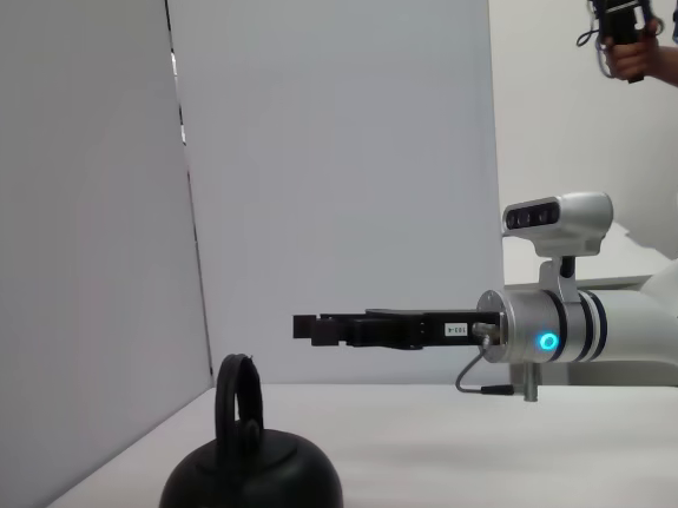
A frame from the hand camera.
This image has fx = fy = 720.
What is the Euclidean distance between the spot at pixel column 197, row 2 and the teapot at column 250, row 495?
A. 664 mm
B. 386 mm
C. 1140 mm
A
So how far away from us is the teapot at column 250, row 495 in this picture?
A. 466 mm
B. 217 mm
A
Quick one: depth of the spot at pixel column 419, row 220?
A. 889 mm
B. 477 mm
A
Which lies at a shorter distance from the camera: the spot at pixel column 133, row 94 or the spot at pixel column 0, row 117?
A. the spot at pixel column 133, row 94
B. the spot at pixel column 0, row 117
B
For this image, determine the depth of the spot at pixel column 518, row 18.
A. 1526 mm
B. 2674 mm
B
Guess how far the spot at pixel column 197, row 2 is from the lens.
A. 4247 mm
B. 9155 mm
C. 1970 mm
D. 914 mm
D
